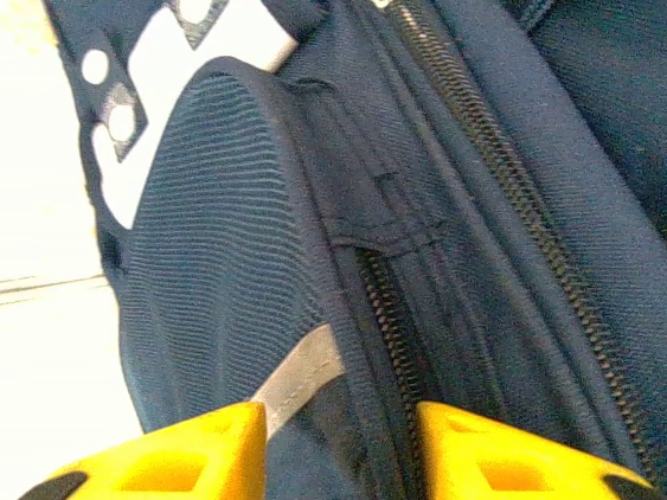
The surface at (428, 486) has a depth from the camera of 8.0 cm.
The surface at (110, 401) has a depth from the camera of 73.2 cm.
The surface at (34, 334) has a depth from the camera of 71.9 cm.
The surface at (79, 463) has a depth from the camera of 6.7 cm.
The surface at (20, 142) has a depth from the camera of 46.8 cm.
